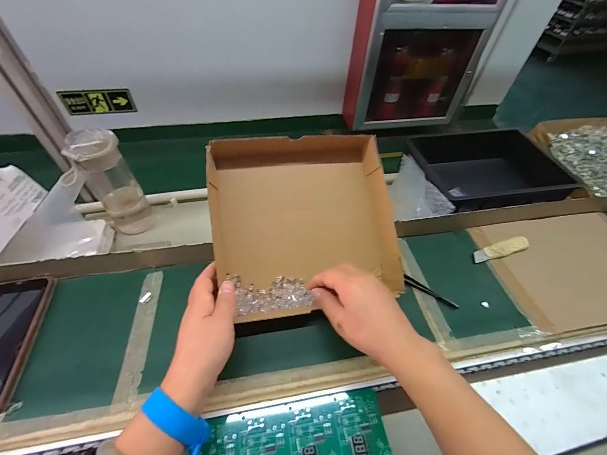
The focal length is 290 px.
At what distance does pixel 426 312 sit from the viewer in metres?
0.393

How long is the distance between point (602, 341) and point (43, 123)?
93.5cm

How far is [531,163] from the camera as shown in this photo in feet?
2.150

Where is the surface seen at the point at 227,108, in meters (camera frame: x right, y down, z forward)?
(-0.649, -1.011, 2.431)

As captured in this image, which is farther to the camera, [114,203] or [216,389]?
[114,203]

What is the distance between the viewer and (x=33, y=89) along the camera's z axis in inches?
18.60

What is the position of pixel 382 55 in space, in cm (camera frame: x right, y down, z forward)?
(49.7, -108.5, 180.3)

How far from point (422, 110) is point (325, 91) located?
2.336 feet

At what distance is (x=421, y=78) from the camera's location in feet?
6.235

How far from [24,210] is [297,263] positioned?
43.3 cm

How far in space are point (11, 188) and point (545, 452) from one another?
2.676ft

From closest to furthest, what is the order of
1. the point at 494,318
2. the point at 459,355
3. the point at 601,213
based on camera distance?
the point at 459,355 → the point at 494,318 → the point at 601,213

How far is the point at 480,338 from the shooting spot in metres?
0.371

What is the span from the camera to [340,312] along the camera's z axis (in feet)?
0.991

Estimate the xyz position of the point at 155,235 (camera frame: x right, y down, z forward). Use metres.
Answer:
(-0.332, 0.018, 0.638)

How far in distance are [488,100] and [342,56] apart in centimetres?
130.3

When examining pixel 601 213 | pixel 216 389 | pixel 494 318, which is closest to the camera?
pixel 216 389

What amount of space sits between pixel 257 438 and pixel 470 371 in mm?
267

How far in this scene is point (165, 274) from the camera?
0.414 metres

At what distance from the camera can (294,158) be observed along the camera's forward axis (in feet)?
1.418

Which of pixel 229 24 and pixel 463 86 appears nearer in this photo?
pixel 463 86

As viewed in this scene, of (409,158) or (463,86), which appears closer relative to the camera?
(409,158)

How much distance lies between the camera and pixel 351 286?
0.300 meters
